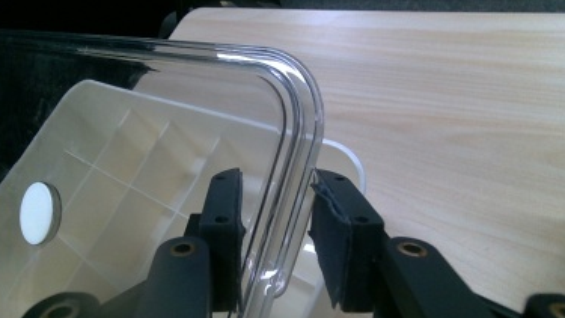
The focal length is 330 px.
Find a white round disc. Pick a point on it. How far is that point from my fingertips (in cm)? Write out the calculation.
Where the fingertips would meet: at (273, 194), depth ≈ 11.2 cm
White round disc: at (41, 199), depth ≈ 28.5 cm
Forward = object depth - fingertip depth = 28.5 - 11.2 = 17.3 cm
Right of the fingertips ≈ -19.0 cm
Down from the fingertips ≈ 1.5 cm
Straight-line distance = √(forward² + right² + down²) = √(17.3² + (-19.0)² + 1.5²) = 25.7 cm
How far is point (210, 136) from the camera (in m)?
0.239
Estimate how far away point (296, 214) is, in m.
0.101
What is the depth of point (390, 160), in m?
0.230
